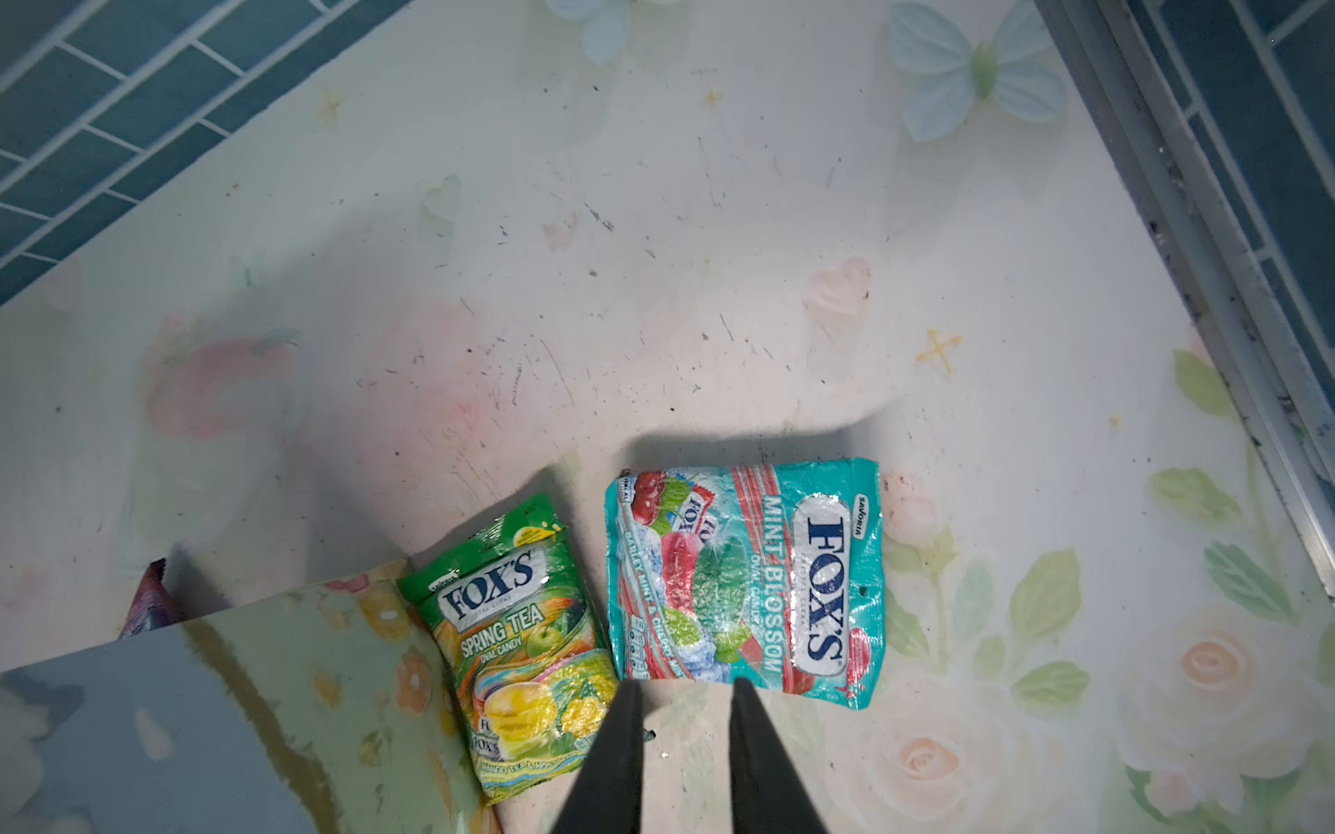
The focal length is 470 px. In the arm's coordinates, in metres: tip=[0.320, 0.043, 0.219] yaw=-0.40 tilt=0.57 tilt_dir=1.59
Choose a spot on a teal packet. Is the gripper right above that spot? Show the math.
Teal packet: pixel (744, 551)
Spot straight below the gripper: (752, 548)
Offset right in the image ≈ -0.005 m
Offset up in the image ≈ -0.002 m
Image right, in the arm's axes = (cos(yaw), sin(yaw)) = (cos(-0.40), sin(-0.40)) = (0.921, -0.389)
Image up, in the arm's axes = (-sin(yaw), cos(yaw)) = (0.389, 0.921)
Move = offset right × image right + offset up × image up = -0.005 × (0.921, -0.389) + (-0.002) × (0.389, 0.921) = (-0.005, 0.000) m
Goal = tip + move = (0.320, 0.043) + (-0.005, 0.000) = (0.315, 0.043) m
Length of the move = √((-0.005)² + 0.000²) = 0.005 m
Lined up (within 0.02 m)? 0.005 < 0.02, so yes
